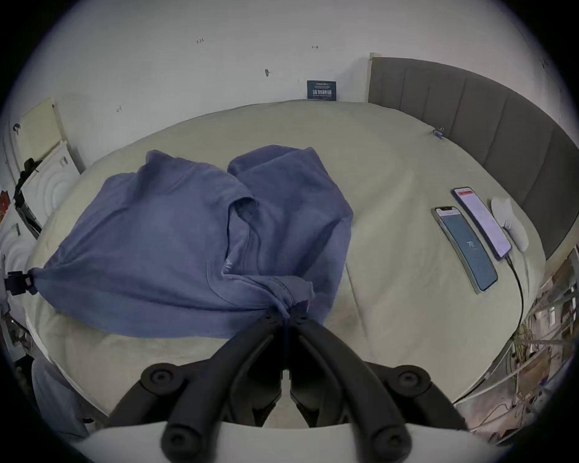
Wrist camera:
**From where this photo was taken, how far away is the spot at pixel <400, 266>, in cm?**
15.8 cm

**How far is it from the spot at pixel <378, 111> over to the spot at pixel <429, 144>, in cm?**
32.1 cm

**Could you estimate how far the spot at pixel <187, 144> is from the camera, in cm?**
40.5 cm

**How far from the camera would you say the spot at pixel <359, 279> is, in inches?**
6.0 in

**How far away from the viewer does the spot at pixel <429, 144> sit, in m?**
0.333 m

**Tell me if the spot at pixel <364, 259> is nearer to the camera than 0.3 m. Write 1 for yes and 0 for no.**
1

